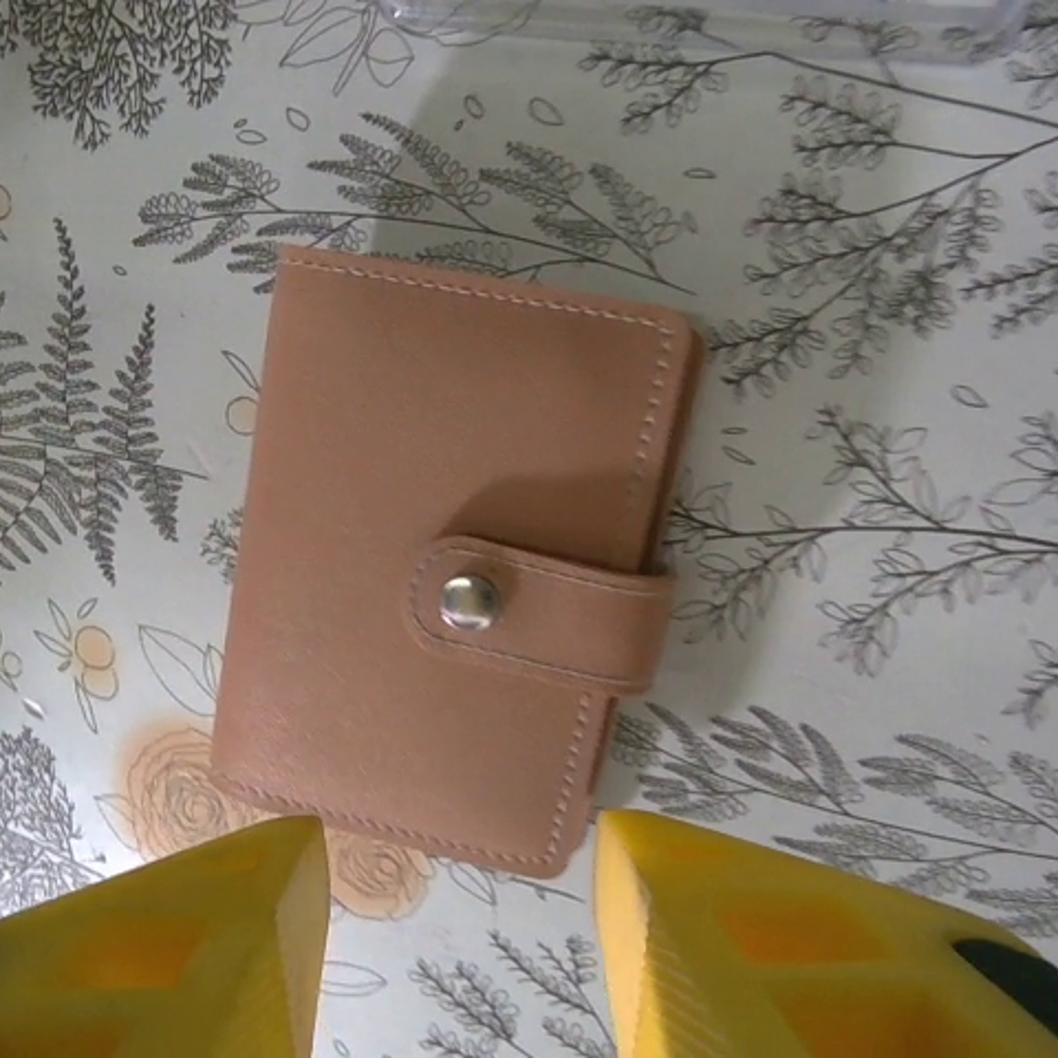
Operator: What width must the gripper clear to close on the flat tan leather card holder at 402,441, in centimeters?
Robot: It's about 7.6 centimeters across.
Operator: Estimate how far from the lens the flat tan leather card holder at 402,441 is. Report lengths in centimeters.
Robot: I'd say 14.5 centimeters.
